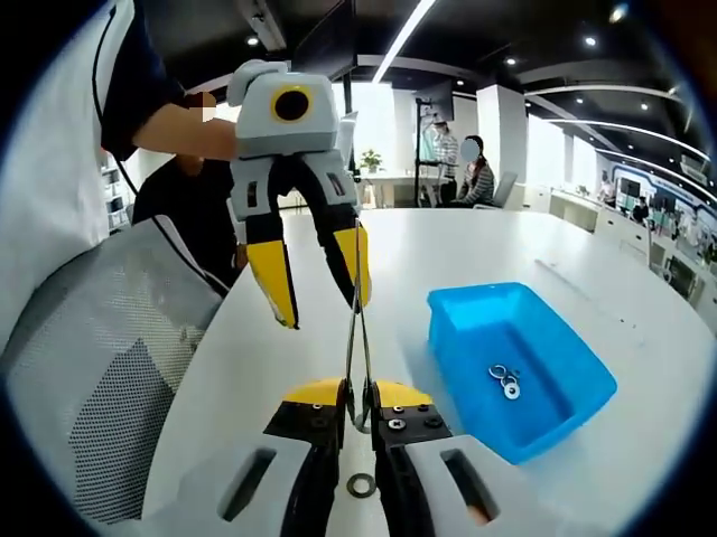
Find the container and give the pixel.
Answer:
[538,436]

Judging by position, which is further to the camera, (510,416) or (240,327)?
(240,327)

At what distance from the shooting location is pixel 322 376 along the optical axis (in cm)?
19.6

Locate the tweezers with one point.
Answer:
(356,324)

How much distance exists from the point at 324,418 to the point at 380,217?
64.8cm

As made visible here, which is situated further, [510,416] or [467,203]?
[467,203]

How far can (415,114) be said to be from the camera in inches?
63.75

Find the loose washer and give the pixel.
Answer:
(361,484)

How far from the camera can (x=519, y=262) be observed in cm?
38.8

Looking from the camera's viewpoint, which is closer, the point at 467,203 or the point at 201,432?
the point at 201,432

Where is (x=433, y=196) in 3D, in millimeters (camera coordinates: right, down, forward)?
(737, -801, 2228)

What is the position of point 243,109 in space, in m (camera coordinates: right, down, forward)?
(-0.080, -0.114, 0.118)

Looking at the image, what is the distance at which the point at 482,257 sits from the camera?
0.411 metres

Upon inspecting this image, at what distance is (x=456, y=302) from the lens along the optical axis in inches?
8.53

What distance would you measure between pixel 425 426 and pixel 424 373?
0.445 feet

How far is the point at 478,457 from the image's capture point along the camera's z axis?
0.045 metres

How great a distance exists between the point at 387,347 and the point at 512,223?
0.676 metres

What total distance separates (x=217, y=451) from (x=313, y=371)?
0.377 ft

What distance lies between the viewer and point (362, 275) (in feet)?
0.456

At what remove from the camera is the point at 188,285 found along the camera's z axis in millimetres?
260
